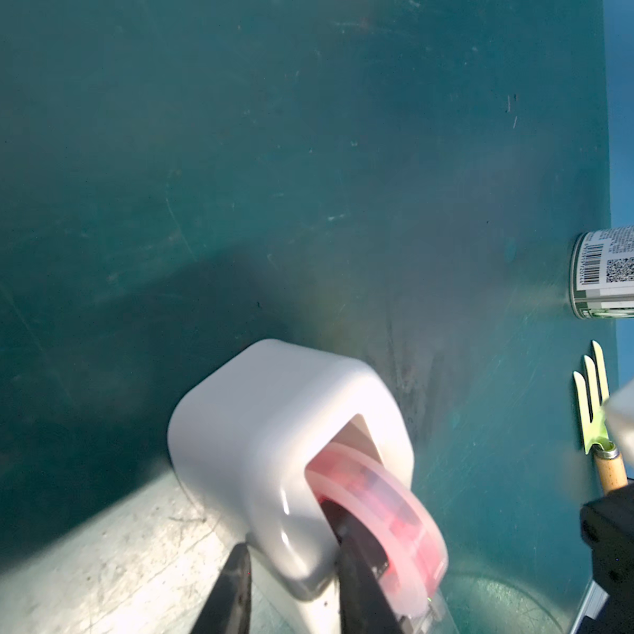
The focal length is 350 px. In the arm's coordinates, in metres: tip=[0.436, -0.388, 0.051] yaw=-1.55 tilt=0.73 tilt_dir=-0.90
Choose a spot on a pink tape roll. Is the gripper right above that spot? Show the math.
Pink tape roll: at (348, 478)
Spot straight below the gripper: (297, 525)
Gap right in the picture ≈ 0.011 m
Gap up in the picture ≈ 0.012 m
Picture right, in the arm's axes = (cos(yaw), sin(yaw)) = (cos(-1.55), sin(-1.55)) = (0.021, -1.000)
Picture up, in the arm's axes = (-sin(yaw), cos(yaw)) = (1.000, 0.021)
Move = gap right × picture right + gap up × picture up = 0.011 × (0.021, -1.000) + 0.012 × (1.000, 0.021) = (0.012, -0.011) m
New position = tip + move = (0.436, -0.388) + (0.012, -0.011) = (0.448, -0.399) m
Distance to move = √(0.012² + (-0.011)²) = 0.016 m
Lined up (within 0.02 m)? 0.016 < 0.02, so yes
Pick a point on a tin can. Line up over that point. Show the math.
Tin can: at (630, 262)
Spot straight below the gripper: (297, 525)
Gap right in the picture ≈ 0.322 m
Gap up in the picture ≈ 0.086 m
Picture right, in the arm's axes = (cos(yaw), sin(yaw)) = (cos(-1.55), sin(-1.55)) = (0.021, -1.000)
Picture up, in the arm's axes = (-sin(yaw), cos(yaw)) = (1.000, 0.021)
Move = gap right × picture right + gap up × picture up = 0.322 × (0.021, -1.000) + 0.086 × (1.000, 0.021) = (0.093, -0.320) m
New position = tip + move = (0.436, -0.388) + (0.093, -0.320) = (0.529, -0.708) m
Distance to move = √(0.093² + (-0.320)²) = 0.333 m
Lined up already (within 0.02 m)? 0.333 ≥ 0.02, so no
